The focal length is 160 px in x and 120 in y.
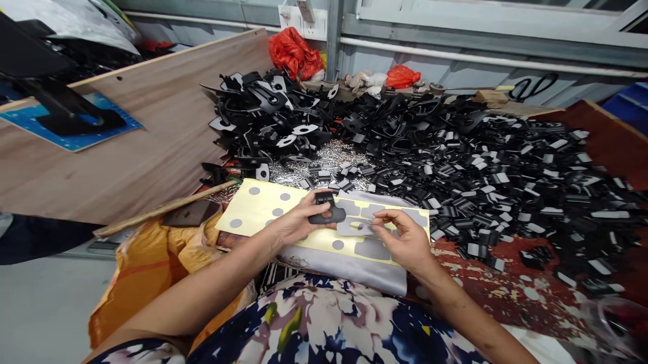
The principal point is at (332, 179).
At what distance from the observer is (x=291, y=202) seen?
16.30 inches

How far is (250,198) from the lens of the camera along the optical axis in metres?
0.403

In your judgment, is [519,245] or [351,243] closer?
[351,243]

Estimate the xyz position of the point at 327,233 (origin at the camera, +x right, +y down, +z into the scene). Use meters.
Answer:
(-0.011, 0.167, 0.372)

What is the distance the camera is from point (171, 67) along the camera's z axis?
0.292 m

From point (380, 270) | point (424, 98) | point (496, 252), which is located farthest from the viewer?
point (424, 98)

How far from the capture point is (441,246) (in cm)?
38.8

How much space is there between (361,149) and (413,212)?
1.019ft

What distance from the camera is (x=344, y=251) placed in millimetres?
348

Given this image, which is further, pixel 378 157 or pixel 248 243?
pixel 378 157

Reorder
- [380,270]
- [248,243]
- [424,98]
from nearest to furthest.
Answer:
[248,243] < [380,270] < [424,98]

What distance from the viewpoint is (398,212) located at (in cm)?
27.0

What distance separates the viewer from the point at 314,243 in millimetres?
355

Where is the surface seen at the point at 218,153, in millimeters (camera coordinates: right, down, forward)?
(-338, -105, 469)

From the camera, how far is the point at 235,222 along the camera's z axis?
14.74 inches

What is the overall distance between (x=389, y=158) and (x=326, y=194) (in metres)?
0.283

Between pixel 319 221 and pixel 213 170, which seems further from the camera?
pixel 213 170

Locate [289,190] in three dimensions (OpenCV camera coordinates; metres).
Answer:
(-0.114, 0.038, 0.427)

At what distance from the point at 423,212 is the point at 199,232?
51.9 cm

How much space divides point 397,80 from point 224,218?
82.2 centimetres

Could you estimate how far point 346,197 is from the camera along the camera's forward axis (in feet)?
1.416

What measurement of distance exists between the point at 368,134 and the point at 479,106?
1.241ft

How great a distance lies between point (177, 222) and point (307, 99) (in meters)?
0.579
